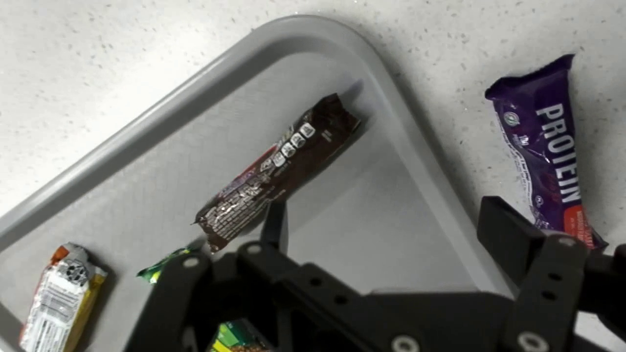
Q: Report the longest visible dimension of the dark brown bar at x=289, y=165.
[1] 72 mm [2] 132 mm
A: [2] 132 mm
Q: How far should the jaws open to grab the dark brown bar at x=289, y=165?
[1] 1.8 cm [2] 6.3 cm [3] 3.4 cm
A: [3] 3.4 cm
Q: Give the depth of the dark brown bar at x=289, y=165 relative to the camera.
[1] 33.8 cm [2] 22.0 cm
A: [2] 22.0 cm
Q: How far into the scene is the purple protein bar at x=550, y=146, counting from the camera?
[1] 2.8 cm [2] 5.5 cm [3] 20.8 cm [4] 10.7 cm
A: [3] 20.8 cm
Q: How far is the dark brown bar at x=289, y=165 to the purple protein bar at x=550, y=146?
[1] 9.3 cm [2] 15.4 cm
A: [2] 15.4 cm
